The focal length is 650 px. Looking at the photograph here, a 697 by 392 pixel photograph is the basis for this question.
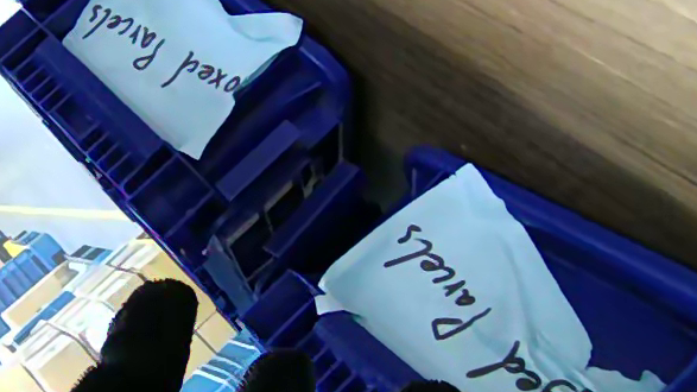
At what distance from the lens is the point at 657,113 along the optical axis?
249mm

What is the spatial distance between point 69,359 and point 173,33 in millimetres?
366

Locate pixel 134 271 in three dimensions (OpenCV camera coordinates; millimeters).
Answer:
(-215, 76, 625)

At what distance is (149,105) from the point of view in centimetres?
35.9

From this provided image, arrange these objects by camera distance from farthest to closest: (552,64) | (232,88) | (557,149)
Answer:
(232,88) → (557,149) → (552,64)

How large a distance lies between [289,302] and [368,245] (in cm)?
4.8

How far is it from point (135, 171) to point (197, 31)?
98 millimetres

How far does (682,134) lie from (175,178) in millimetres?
223

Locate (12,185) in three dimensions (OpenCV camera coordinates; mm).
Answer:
(-386, -12, 688)

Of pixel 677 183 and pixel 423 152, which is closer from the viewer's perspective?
pixel 677 183

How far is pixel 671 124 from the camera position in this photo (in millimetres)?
248

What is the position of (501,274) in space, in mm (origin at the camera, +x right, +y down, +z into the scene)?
(66, 36, 312)

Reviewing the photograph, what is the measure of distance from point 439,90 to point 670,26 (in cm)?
13.2

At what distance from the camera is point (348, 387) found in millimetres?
286

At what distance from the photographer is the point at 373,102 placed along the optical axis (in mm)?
400

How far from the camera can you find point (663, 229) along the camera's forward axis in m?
0.297

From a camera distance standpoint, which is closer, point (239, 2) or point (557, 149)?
point (557, 149)

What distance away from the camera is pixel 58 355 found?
23.09 inches

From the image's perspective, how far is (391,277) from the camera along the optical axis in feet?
1.047

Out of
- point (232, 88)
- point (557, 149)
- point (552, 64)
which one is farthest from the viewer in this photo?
point (232, 88)

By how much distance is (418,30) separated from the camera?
1.026 feet

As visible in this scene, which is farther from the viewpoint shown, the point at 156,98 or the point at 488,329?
the point at 156,98
